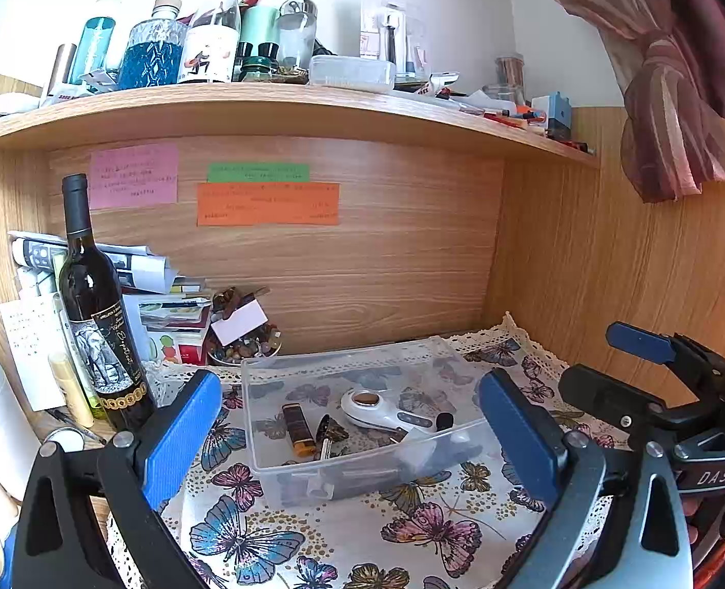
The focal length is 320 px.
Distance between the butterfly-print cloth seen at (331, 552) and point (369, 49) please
22.5 inches
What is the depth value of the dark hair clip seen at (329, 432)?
11.9 inches
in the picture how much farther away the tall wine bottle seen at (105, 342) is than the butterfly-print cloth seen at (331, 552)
1.2 inches
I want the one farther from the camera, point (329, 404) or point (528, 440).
point (329, 404)
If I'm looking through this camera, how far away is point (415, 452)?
9.7 inches
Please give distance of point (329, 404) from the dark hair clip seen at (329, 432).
2.9 inches
